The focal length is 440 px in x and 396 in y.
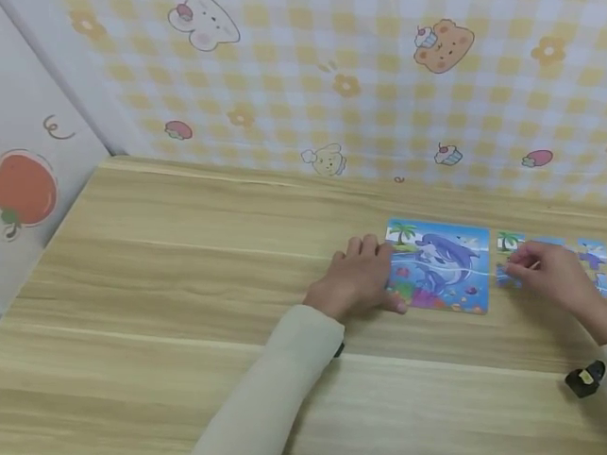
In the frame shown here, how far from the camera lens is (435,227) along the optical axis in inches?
24.43

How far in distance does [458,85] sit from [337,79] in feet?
0.477

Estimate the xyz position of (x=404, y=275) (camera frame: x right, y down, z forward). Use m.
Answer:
(0.135, 0.072, 0.578)

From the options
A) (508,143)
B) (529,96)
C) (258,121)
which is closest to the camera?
(529,96)

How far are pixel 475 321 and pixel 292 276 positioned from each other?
0.248m

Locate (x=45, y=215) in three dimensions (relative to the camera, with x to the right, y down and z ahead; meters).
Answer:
(-0.337, -0.015, 0.673)

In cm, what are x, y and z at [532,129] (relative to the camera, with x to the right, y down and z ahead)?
(29.4, -14.3, 53.0)

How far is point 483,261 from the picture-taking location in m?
0.573

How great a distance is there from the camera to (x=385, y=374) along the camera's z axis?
50.6 cm

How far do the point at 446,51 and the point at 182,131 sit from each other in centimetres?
38.8

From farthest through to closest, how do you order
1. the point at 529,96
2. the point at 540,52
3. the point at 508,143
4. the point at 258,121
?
1. the point at 258,121
2. the point at 508,143
3. the point at 529,96
4. the point at 540,52

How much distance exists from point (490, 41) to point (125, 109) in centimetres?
49.0

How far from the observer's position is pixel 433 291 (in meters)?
0.557

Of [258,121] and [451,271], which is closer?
[451,271]

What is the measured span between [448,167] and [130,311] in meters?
0.473

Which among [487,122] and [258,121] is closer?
[487,122]

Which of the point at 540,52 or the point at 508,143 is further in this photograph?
the point at 508,143

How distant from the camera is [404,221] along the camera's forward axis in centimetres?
63.5

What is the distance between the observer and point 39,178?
66.7 centimetres

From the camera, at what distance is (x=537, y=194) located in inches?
24.46

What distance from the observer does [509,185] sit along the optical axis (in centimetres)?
62.3

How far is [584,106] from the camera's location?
481 mm

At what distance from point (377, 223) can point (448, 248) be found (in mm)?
111
